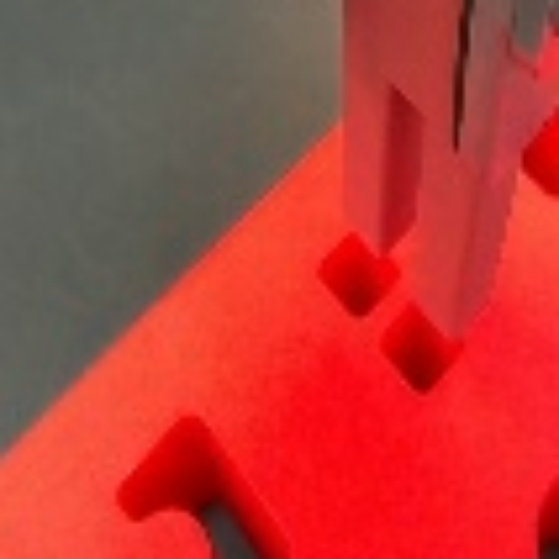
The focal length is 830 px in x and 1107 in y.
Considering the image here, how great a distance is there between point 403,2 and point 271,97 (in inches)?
7.53

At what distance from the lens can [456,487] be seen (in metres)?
0.214

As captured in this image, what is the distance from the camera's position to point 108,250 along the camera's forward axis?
31.0cm

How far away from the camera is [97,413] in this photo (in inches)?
9.04

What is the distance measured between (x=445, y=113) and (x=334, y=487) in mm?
94

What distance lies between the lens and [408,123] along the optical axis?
0.176 m

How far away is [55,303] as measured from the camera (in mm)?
302

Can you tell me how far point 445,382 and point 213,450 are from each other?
6.6cm

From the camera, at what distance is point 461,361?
9.00 inches

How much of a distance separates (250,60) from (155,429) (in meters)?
0.153

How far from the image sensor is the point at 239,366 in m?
0.232

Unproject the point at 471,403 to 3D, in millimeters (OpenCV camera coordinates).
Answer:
(53, 25, 223)

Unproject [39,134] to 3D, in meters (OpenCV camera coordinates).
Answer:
(-0.094, -0.043, 0.333)

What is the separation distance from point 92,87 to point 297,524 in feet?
0.605

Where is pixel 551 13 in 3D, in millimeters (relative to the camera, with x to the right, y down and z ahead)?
(36, -27, 105)

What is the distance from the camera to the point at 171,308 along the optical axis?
0.791 ft

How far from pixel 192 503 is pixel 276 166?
108 mm

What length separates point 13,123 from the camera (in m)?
0.336
